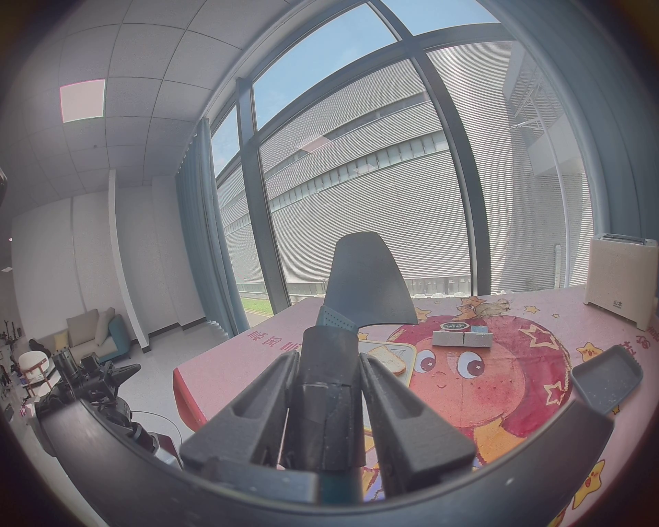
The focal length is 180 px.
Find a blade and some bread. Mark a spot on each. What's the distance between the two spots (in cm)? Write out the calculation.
Blade: at (367, 290), depth: about 11.6 cm
Bread: at (390, 361), depth: about 28.2 cm
Difference across the image: about 17.4 cm
Depth difference = 28.2 - 11.6 = 16.6 cm
Total distance = sqrt(difference across the image^2 + depth difference^2) = sqrt(17.4^2 + 16.6^2) = 24.0 cm
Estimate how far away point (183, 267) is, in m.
2.658
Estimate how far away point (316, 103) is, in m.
1.029
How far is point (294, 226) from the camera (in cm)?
142.9
